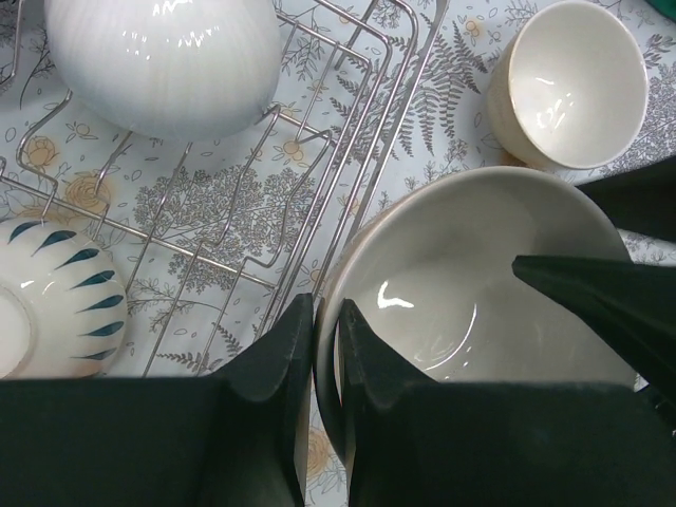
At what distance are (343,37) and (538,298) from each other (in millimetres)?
243

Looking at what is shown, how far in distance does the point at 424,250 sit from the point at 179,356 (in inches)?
7.95

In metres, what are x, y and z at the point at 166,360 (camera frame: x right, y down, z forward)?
(-0.113, 0.072, 0.286)

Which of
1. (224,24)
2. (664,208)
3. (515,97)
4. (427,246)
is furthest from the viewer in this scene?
(515,97)

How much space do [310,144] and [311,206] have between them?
46mm

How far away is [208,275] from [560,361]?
0.221 meters

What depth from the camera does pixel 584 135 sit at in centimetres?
32.5

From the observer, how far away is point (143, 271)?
0.282 meters

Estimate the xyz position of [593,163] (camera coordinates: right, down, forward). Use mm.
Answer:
(191, -68, 297)

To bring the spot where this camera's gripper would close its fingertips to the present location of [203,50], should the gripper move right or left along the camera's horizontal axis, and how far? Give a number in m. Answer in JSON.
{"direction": "left", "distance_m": 0.055}

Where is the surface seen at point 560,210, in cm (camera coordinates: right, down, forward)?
(7.8, -1.6, 13.9)

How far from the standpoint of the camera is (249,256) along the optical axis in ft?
0.977

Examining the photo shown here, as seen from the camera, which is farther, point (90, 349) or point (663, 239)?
point (90, 349)

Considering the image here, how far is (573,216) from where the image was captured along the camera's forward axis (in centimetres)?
13.9

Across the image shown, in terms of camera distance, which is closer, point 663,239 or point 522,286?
point 663,239

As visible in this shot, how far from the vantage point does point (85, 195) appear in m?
0.273

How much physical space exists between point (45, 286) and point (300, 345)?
6.60 inches

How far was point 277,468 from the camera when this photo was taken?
62mm

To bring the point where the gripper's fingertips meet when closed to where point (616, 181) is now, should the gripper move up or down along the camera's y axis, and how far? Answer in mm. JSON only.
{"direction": "up", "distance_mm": 43}

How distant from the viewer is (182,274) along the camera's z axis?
28.8cm

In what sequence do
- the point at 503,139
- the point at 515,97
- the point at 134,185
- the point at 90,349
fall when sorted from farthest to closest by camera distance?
1. the point at 515,97
2. the point at 503,139
3. the point at 134,185
4. the point at 90,349

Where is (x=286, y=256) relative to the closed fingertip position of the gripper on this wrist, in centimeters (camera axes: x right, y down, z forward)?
(-3.0, -1.9, 15.5)

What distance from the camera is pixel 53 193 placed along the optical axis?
26.7cm

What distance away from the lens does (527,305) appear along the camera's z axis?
171mm

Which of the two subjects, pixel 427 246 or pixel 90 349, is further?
pixel 90 349

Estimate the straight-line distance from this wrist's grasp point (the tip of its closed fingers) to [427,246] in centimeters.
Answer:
4.8

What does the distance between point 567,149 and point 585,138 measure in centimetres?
1.4
